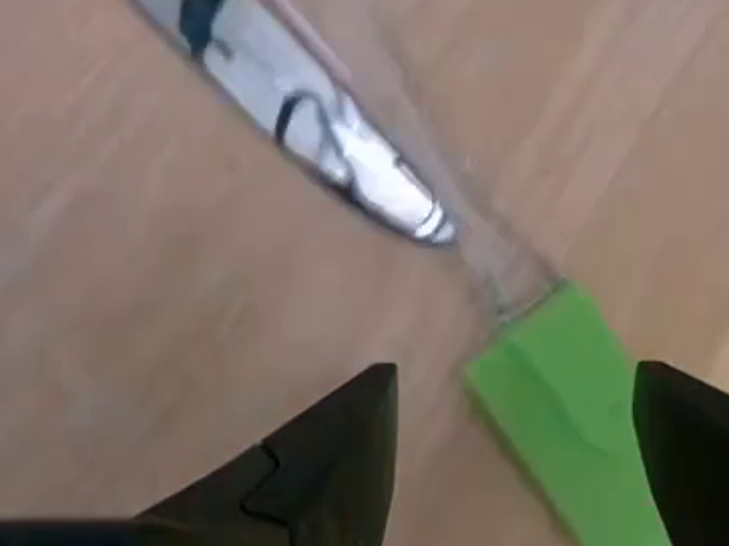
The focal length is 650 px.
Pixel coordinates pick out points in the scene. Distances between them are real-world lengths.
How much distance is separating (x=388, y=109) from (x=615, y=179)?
5.9 centimetres

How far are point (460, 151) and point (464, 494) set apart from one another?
0.074 metres

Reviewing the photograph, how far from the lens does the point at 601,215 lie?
5.95 inches

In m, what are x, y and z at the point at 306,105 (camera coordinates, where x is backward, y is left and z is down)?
(-0.136, 0.011, -0.034)

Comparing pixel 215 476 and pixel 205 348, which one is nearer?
pixel 215 476

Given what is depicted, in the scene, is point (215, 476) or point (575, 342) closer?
point (215, 476)

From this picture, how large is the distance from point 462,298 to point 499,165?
32mm

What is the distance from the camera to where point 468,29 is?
0.488 feet

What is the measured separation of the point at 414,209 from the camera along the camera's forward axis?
0.139 m

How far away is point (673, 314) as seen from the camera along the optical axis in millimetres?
153

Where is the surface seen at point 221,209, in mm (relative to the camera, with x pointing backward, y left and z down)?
(-129, 27, -12)

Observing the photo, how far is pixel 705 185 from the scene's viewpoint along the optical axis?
0.161m

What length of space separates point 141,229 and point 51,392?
0.104 feet

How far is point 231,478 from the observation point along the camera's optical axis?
6.8 centimetres

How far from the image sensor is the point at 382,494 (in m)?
0.092

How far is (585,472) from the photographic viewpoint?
0.446 ft

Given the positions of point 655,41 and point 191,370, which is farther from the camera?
point 655,41

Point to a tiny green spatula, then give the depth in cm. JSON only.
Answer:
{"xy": [571, 444], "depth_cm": 13.6}
